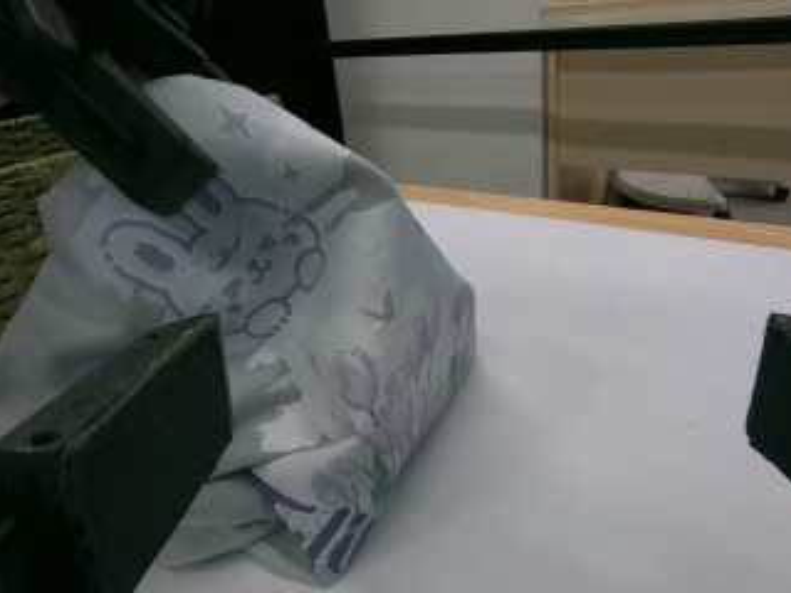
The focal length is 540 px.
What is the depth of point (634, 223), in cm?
51.7
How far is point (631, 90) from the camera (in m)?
1.377
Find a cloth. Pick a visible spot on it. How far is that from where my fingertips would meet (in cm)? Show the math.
Where the fingertips would meet: at (481, 327), depth ≈ 11.2 cm
Cloth: at (295, 250), depth ≈ 21.0 cm
Ahead = object depth - fingertip depth = 21.0 - 11.2 = 9.8 cm
Right of the fingertips ≈ -6.5 cm
Down from the fingertips ≈ -2.4 cm
Total distance = √(ahead² + right² + down²) = √(9.8² + (-6.5)² + (-2.4)²) = 12.0 cm
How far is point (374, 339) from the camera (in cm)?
21.5
